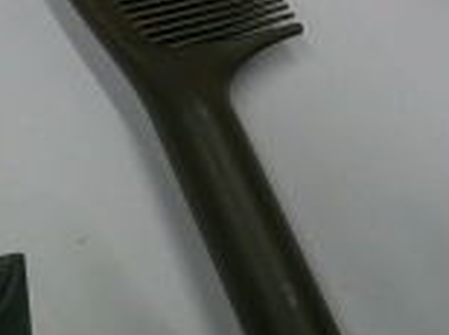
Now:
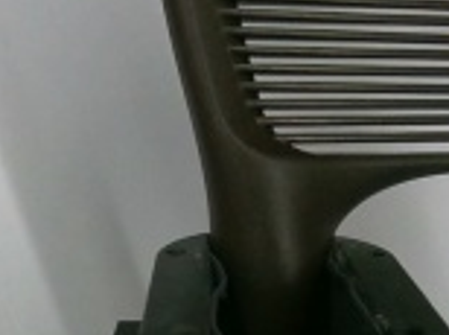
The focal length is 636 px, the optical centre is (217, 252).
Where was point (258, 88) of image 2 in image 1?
moved
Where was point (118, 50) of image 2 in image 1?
out of view
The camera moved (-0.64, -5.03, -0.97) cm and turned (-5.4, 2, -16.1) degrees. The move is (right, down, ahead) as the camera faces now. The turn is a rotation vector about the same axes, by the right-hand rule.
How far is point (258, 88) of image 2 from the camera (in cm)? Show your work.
Same point in image 1: it moved, so can't triangulate
Depth ~ 9.0 cm
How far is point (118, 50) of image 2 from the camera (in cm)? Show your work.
Same point in image 1: out of view, so can't triangulate
Depth ~ 16.2 cm
